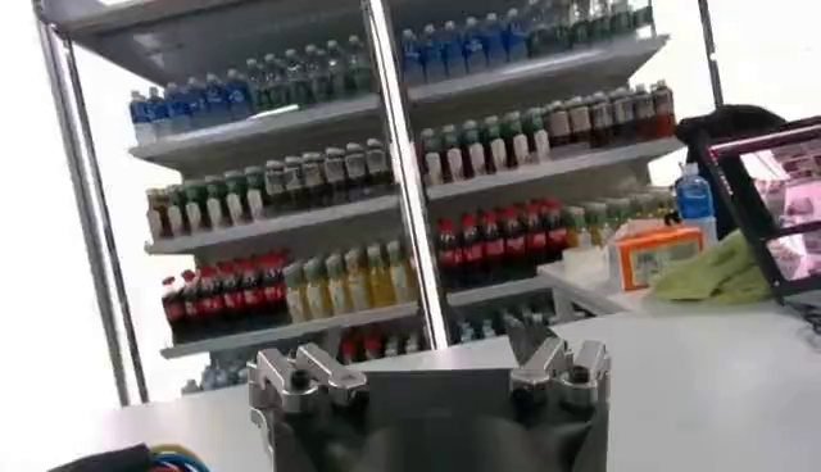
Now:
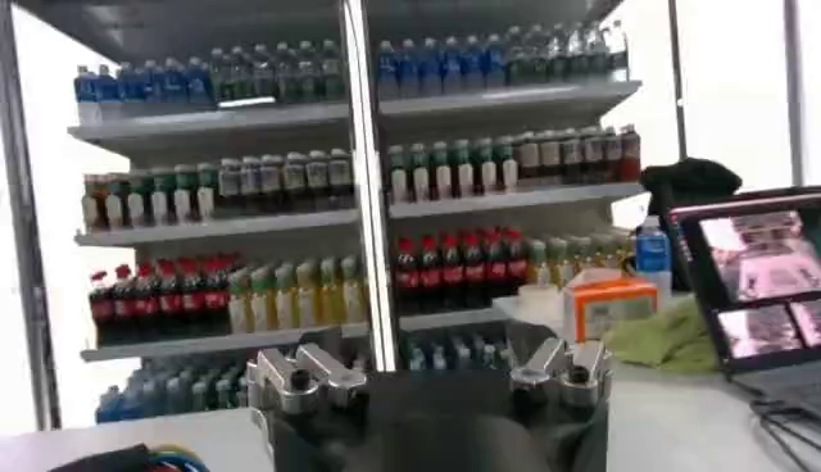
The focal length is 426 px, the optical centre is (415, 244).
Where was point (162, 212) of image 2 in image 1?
[217, 216]
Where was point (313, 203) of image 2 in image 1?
[355, 193]
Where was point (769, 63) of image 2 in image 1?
out of view
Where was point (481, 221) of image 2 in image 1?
[518, 193]
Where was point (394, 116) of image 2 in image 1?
[423, 101]
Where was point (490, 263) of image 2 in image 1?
[530, 234]
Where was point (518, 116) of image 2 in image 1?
[544, 86]
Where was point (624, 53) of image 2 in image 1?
[647, 8]
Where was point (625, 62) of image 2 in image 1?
[650, 17]
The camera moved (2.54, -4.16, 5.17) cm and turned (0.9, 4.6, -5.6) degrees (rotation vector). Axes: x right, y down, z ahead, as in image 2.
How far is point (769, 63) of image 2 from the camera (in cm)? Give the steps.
Same point in image 1: out of view, so can't triangulate
Estimated depth ≈ 204.4 cm
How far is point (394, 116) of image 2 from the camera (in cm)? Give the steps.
Same point in image 1: (423, 101)
Lens distortion: small
Corrected for the turn = (423, 101) rotated by (-0.9, -4.6, 5.6) degrees = (402, 108)
Disparity in x = 402 − 394 = 8 px, too small to triangulate
Estimated depth ≈ 141.8 cm
